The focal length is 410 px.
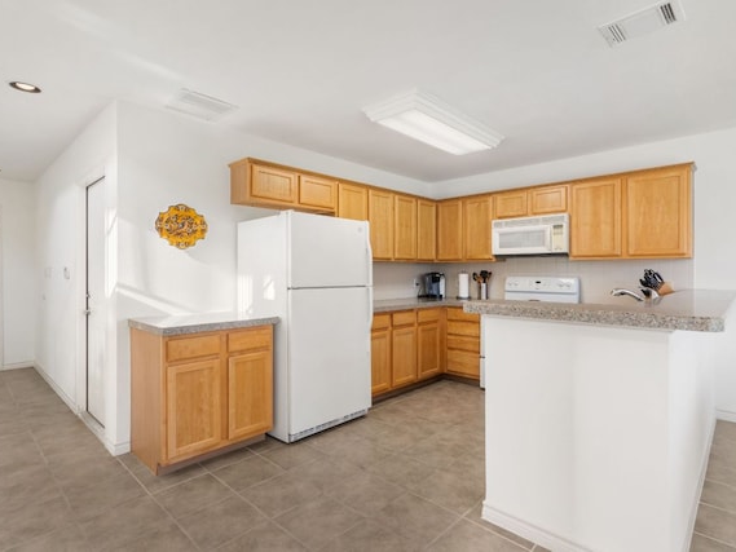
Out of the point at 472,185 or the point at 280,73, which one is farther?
the point at 472,185

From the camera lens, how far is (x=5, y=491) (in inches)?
94.9

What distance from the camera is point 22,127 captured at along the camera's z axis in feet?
11.5

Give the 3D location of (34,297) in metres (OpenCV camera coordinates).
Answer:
(-4.66, 0.31, 5.68)

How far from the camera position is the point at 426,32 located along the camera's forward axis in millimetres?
2141

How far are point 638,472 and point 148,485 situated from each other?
2.59 m

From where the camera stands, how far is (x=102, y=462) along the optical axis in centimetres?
278

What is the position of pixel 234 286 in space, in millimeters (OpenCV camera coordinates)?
(-1163, 91, 3565)

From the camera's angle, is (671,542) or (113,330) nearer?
(671,542)

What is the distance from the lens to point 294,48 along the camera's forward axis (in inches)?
90.2

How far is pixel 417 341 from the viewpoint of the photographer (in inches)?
178

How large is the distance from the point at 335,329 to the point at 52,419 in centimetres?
266

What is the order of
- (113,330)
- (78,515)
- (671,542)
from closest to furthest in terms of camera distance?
1. (671,542)
2. (78,515)
3. (113,330)

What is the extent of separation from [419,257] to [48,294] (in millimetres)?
4563

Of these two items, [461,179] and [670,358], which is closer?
[670,358]

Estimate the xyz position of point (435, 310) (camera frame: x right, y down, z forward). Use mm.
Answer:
(783, 408, 4788)

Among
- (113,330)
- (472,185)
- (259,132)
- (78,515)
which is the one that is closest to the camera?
(78,515)

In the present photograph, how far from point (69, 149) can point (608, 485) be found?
5.08 m

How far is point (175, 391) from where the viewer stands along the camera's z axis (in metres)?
2.60

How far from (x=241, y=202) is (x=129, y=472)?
6.92ft

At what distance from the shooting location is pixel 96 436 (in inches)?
126

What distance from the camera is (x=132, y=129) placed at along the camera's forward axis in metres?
2.97

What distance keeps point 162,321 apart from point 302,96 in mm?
1869
